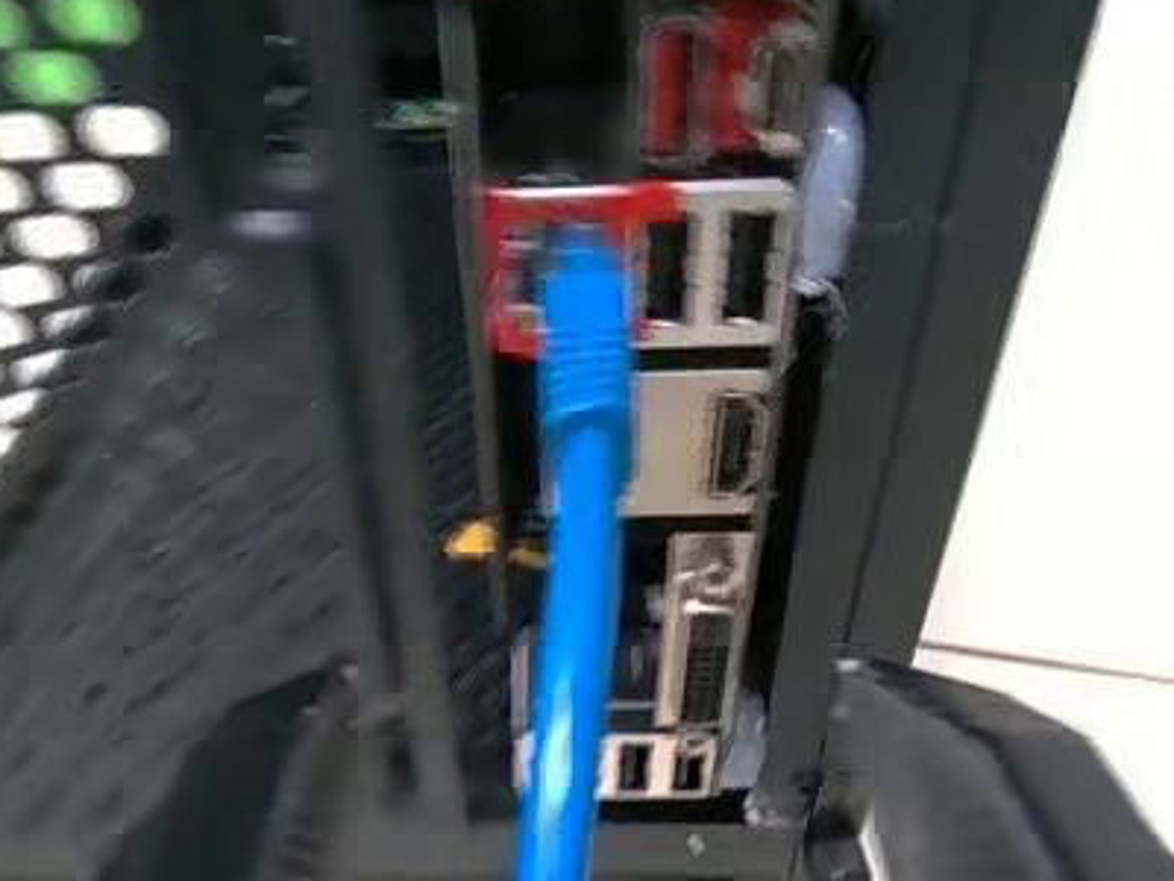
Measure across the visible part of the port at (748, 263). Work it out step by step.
Actual size ≈ 1.3 cm
Edges: (743, 320), (753, 211)
Size in the image = √((753 - 743)² + (320 - 211)²) = 109 px
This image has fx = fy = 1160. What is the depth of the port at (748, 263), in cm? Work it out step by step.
Depth = focal length · actual size / size in the image = 1160 · 1.3 / 109 = 13.8 cm
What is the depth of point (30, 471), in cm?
15.2
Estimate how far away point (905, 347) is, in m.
0.141
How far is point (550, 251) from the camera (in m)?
0.131
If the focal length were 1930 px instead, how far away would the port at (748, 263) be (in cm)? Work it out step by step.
Depth = focal length · actual size / size in the image = 1930 · 1.3 / 109 = 23.0 cm
